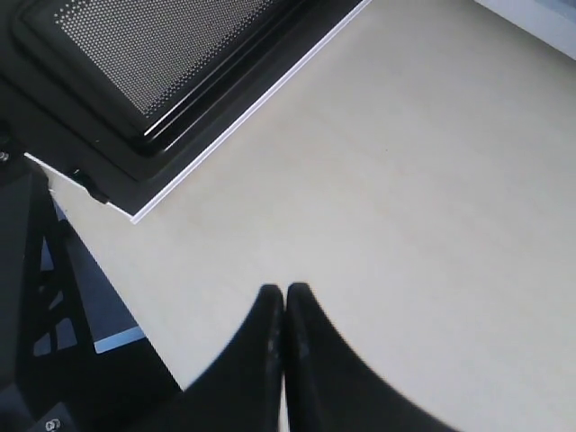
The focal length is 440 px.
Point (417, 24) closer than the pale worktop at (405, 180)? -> Nope.
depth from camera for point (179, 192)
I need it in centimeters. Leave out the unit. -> 43.0
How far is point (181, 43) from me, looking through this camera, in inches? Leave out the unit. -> 13.5
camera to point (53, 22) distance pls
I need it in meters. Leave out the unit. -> 0.264
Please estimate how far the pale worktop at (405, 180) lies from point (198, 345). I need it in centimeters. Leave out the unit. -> 22.3
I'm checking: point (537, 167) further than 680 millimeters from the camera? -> Nope.
